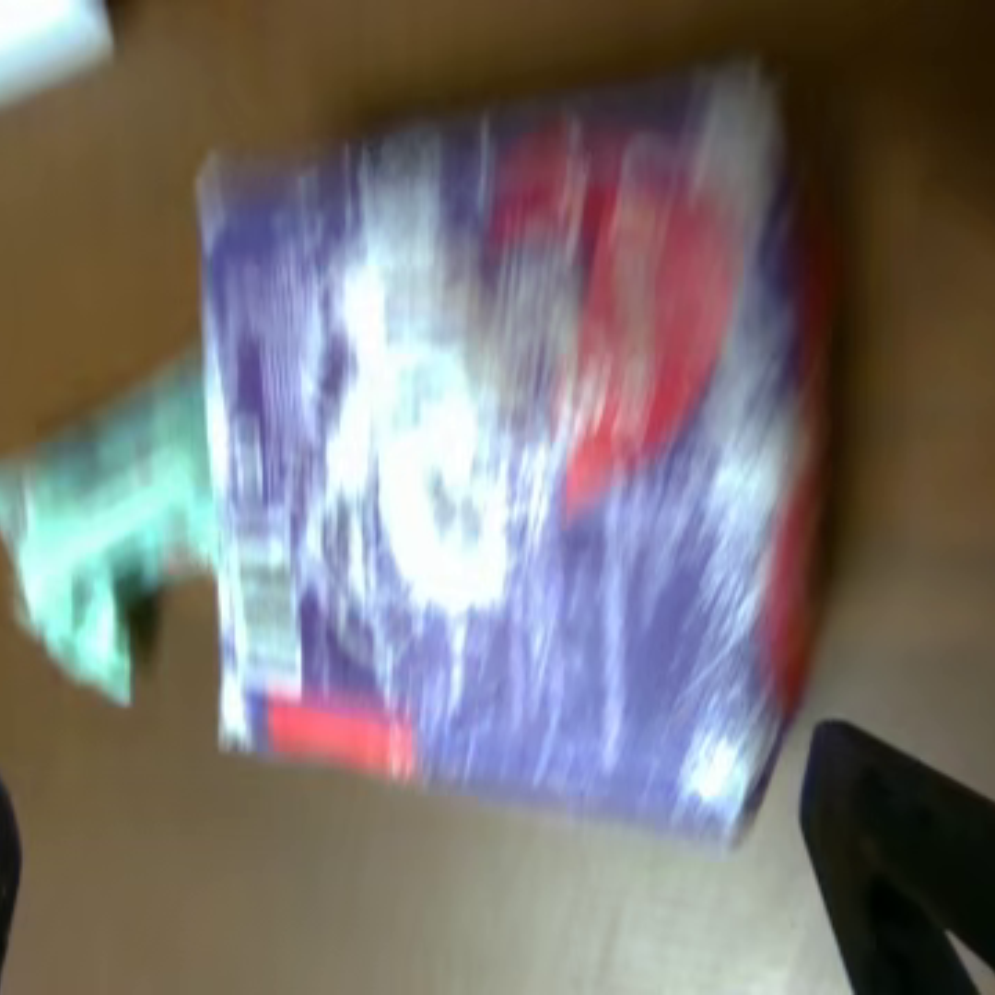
1. With respect to the barcode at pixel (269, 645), is the teal packet on the right or the left as seen in the photo?
(1) left (2) right
1
2. Would moving the gripper ahead by 170 millimeters carry its fingertips past the barcode?
(1) No (2) Yes
2
3. gripper goes 200 millimeters forward, fingertips short of the teal packet?
(1) Yes (2) No
2
